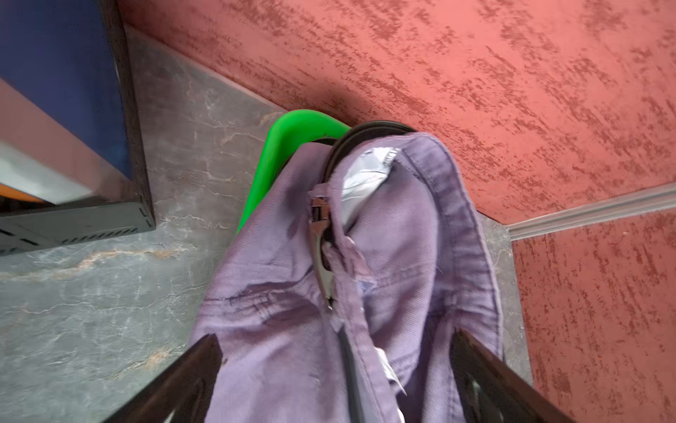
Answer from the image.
From where the camera stands, is the point at (400,372) or the point at (454,14) closer? the point at (400,372)
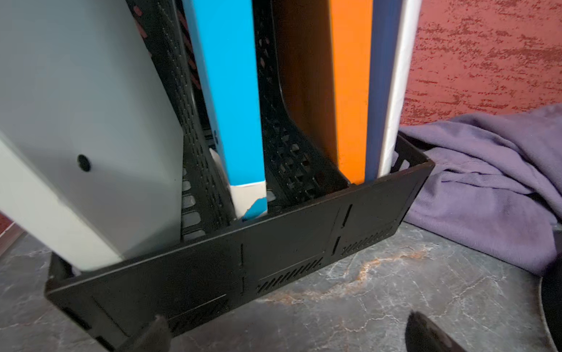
From where the camera stands, is the point at (558,165) or the point at (119,127) closer? the point at (119,127)
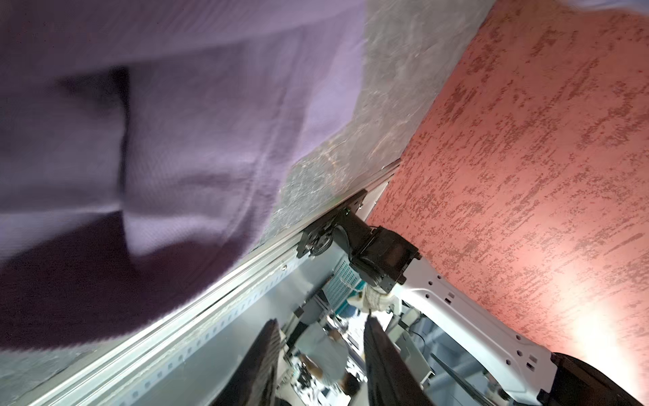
From where the camera stands, is the point at (396,181) or the point at (272,219) closer? the point at (272,219)
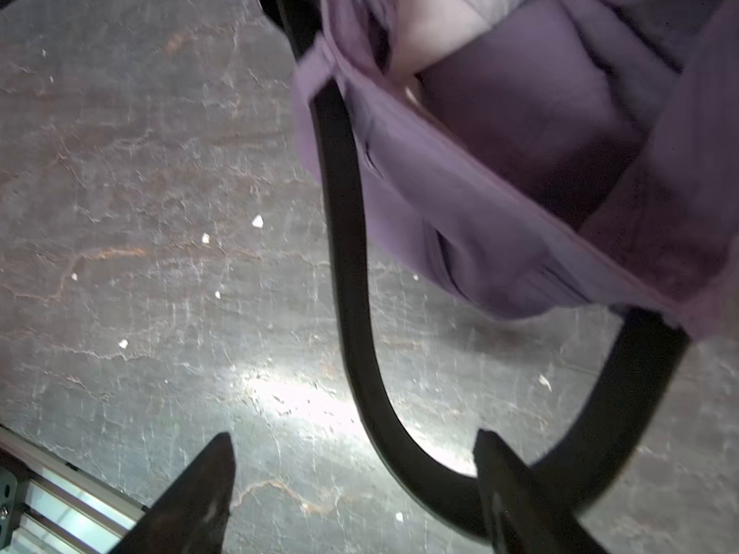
From where the camera stands, is the point at (392,545) or the point at (105,157) closer? the point at (392,545)
